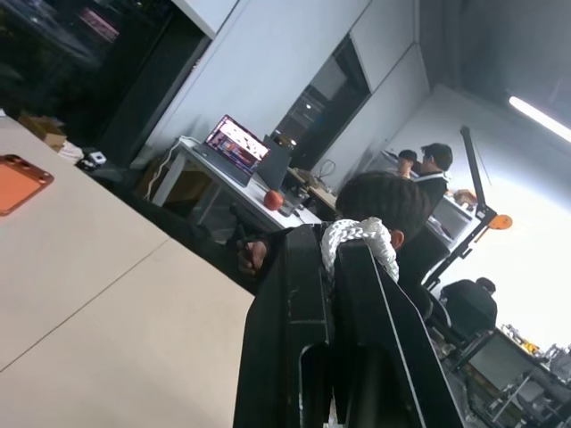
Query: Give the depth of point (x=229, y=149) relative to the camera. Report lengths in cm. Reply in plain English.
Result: Estimated at 183 cm.
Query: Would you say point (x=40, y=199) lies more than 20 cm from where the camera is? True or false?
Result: true
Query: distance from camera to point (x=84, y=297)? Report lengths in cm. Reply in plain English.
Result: I'd say 44 cm.
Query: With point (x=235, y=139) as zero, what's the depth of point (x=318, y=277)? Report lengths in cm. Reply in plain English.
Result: Something like -175 cm.
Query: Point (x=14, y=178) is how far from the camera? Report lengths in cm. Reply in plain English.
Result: I'd say 54 cm.
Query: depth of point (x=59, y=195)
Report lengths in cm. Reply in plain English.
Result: It's 58 cm away.
